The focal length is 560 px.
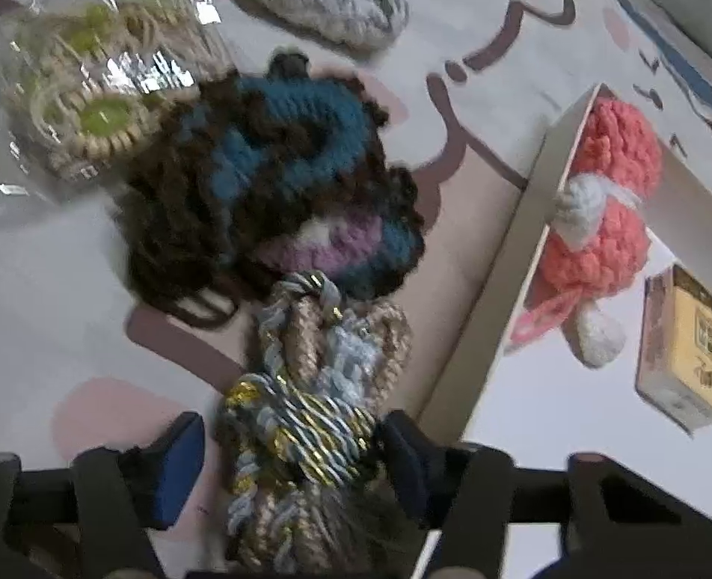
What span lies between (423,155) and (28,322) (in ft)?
0.59

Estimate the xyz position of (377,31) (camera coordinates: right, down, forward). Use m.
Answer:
(0.012, -0.118, 0.237)

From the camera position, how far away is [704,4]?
1.671 feet

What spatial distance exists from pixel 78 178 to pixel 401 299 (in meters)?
0.13

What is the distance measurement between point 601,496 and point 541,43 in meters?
0.33

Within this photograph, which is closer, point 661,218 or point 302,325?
point 302,325

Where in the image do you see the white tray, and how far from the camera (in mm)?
[511, 290], 185 mm

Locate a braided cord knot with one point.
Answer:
[310, 403]

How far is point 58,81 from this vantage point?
0.16 m

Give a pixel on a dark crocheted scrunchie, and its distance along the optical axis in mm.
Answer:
(272,170), 153 mm

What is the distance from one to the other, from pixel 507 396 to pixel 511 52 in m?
0.21

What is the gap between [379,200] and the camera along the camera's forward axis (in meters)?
0.17

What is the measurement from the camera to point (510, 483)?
0.275 feet

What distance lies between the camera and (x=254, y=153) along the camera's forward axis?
0.511ft

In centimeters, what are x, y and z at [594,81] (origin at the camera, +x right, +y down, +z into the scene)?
(17.0, -14.4, 34.7)

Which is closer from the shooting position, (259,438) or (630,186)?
(259,438)

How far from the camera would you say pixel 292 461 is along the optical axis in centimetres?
12.6

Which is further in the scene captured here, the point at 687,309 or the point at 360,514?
the point at 687,309

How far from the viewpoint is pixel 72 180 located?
0.17 metres

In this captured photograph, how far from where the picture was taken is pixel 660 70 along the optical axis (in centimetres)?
40.7
